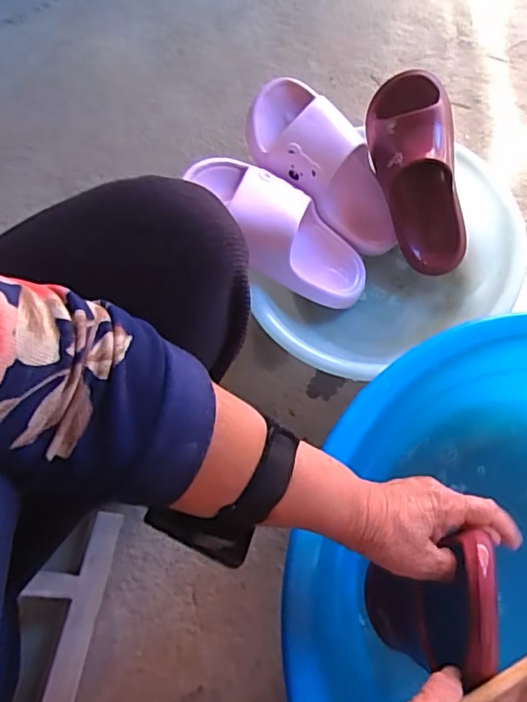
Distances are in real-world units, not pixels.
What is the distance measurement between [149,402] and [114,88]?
0.717 m

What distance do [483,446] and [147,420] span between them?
1.288 ft

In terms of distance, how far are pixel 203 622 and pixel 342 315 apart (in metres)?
0.356

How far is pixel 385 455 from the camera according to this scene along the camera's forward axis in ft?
1.683

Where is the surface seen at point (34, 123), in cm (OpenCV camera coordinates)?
(-33.4, -34.9, 84.4)

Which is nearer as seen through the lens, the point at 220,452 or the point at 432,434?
the point at 220,452

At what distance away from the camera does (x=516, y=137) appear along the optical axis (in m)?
0.727

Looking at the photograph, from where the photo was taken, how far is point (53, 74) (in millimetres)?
863

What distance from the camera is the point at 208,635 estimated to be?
0.603 m

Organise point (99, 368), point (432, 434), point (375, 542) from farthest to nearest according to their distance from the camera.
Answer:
1. point (432, 434)
2. point (375, 542)
3. point (99, 368)

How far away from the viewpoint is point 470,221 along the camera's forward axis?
24.79 inches

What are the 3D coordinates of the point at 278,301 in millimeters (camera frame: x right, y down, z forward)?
(23, -65, 662)

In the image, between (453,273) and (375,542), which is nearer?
(375,542)

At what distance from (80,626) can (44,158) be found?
0.619m

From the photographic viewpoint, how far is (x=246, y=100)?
798 millimetres

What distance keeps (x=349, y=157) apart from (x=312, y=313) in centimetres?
19.8

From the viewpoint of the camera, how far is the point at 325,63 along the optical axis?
807 mm

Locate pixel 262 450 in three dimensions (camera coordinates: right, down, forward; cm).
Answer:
(0.3, 5.6, 34.0)

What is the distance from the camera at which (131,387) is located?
0.981 feet

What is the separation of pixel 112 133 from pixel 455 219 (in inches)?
20.56

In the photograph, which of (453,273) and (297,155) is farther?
(453,273)

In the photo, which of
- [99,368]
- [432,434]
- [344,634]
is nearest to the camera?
[99,368]

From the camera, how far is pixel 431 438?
549 mm
